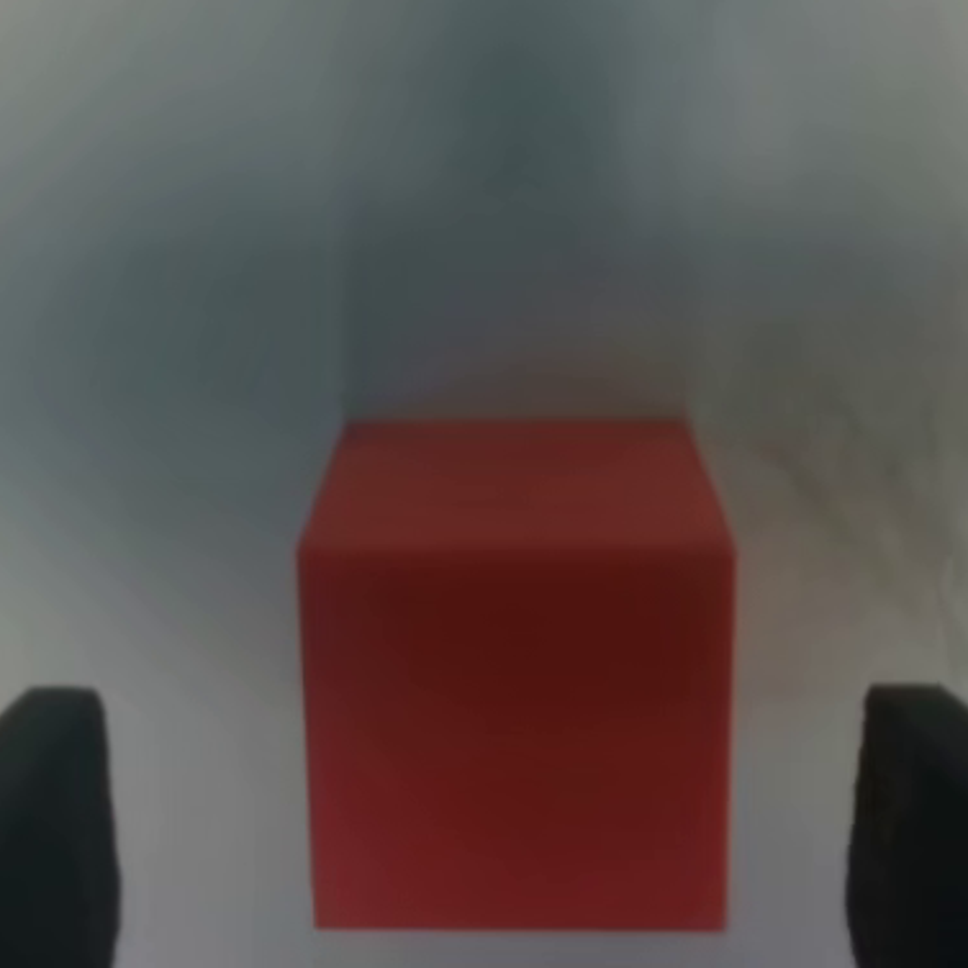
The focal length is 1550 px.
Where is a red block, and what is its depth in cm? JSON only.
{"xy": [522, 581], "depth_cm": 14.7}
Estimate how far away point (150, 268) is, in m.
0.187
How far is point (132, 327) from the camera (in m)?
0.189
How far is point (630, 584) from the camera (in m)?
0.146
